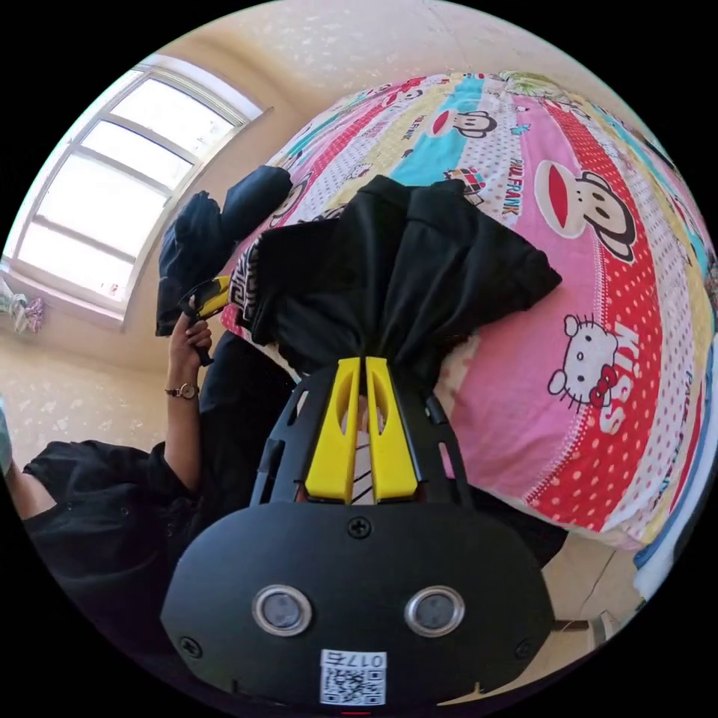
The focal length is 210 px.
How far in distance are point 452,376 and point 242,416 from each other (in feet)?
1.136

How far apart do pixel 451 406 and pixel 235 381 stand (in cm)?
36.7

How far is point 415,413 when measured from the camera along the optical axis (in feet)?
0.273

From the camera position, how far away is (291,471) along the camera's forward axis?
0.203 ft

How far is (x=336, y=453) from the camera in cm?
6.9

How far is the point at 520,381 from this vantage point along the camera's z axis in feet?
0.443

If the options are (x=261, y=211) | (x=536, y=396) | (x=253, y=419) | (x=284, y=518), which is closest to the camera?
(x=284, y=518)

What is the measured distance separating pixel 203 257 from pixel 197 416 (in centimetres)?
42.6

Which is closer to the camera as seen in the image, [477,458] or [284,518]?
[284,518]

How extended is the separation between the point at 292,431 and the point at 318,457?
0.016m

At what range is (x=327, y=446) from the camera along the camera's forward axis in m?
0.071

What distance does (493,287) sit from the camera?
13.1 cm

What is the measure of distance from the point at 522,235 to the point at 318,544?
282 mm

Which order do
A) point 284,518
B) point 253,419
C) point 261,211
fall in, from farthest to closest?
1. point 261,211
2. point 253,419
3. point 284,518

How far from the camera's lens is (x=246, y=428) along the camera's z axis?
0.333m

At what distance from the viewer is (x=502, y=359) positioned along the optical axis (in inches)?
5.71

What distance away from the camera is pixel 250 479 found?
11.96 inches

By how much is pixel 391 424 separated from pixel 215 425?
37.2cm

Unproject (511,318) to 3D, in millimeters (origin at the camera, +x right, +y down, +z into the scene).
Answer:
(128, -41, 146)

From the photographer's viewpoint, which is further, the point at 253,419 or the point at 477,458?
the point at 253,419

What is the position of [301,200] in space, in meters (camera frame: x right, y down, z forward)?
(-0.127, -0.363, 0.366)

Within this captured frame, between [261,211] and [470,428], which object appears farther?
[261,211]

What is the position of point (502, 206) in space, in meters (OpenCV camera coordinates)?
(0.171, -0.191, 0.172)
